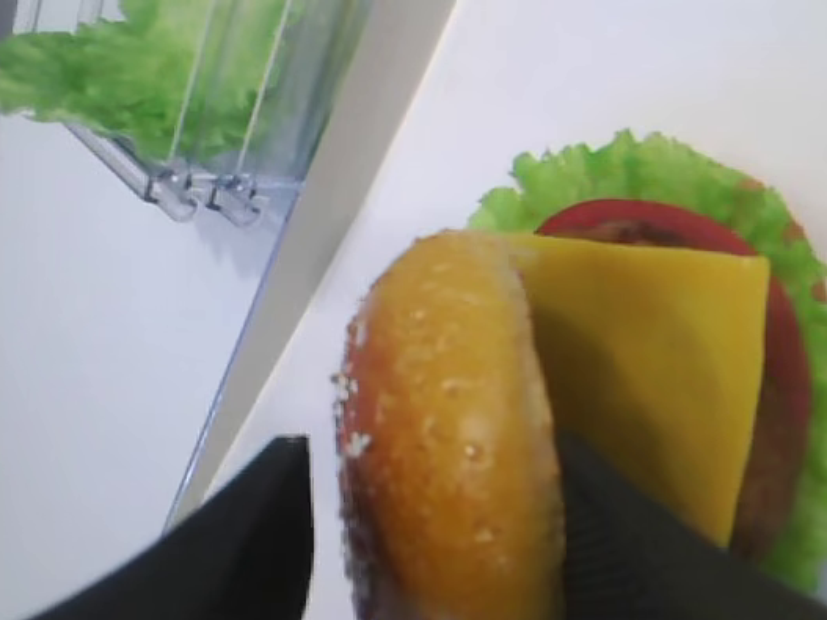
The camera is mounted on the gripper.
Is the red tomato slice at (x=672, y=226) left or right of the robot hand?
right

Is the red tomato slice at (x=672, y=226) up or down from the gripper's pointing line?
up

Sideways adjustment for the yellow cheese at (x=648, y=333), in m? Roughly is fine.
0.04 to the right

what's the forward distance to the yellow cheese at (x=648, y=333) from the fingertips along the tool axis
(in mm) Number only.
35

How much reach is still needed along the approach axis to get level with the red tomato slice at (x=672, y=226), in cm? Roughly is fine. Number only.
6

